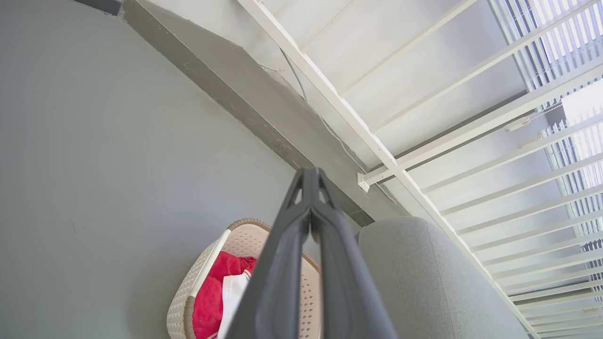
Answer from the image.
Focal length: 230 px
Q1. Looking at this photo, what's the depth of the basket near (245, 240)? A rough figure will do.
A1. Its depth is about 47 cm.

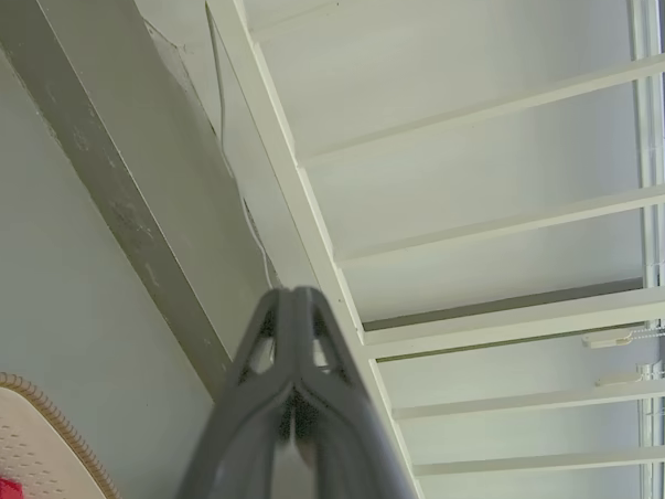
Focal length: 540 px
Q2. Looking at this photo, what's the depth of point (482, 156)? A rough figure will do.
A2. Its depth is about 102 cm.

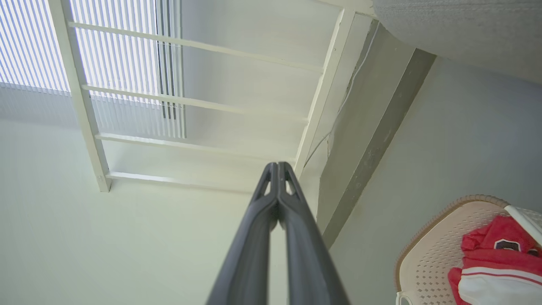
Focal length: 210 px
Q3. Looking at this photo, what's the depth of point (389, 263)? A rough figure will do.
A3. Its depth is about 64 cm.

